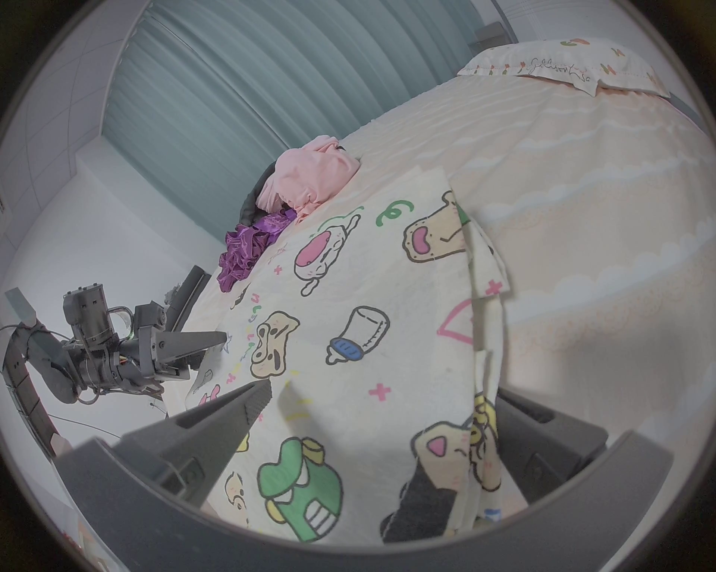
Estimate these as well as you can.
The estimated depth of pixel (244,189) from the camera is 1567 mm.
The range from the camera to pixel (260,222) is 408 mm.
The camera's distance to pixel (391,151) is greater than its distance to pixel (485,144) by 146 mm.
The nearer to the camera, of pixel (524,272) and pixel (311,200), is pixel (524,272).
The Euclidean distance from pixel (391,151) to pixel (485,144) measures 189 mm.
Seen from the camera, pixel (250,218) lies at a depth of 431 mm.
